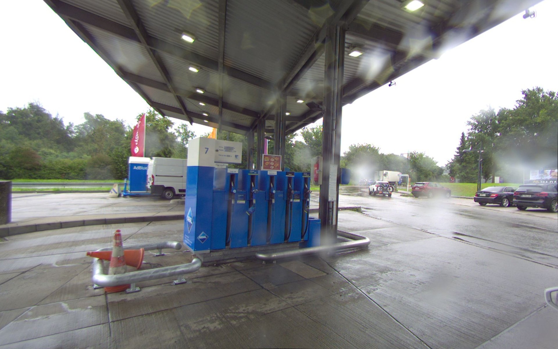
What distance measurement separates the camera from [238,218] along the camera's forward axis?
197 inches

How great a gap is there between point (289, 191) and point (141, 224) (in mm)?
5010

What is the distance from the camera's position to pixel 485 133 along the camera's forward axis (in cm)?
5122

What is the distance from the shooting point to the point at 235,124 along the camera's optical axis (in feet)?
75.0

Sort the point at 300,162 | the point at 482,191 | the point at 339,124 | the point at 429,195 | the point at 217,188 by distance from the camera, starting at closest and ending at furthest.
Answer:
the point at 217,188
the point at 339,124
the point at 482,191
the point at 429,195
the point at 300,162

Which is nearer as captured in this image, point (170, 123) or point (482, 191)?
point (482, 191)

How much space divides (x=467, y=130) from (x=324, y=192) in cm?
5523

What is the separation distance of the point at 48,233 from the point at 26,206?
22.9ft

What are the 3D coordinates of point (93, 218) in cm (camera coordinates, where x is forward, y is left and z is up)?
(813, 532, -114)

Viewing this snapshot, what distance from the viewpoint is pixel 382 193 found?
2903 cm

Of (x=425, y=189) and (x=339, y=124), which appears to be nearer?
(x=339, y=124)

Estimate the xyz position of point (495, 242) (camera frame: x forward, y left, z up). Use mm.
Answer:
(7048, -5271, -1555)

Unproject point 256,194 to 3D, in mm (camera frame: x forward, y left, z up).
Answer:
(5193, 446, -307)

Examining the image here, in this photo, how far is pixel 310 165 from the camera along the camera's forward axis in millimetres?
6322

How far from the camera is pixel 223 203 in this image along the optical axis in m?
4.82

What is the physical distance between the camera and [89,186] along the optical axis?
2252 cm

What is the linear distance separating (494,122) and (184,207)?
56.5 m

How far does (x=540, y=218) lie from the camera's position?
12224mm

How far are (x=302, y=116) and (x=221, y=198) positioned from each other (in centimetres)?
1461

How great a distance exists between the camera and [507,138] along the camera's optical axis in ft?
140

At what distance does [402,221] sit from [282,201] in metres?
6.24

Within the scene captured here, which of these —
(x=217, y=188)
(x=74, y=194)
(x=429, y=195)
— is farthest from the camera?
(x=429, y=195)

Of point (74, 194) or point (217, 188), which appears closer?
point (217, 188)
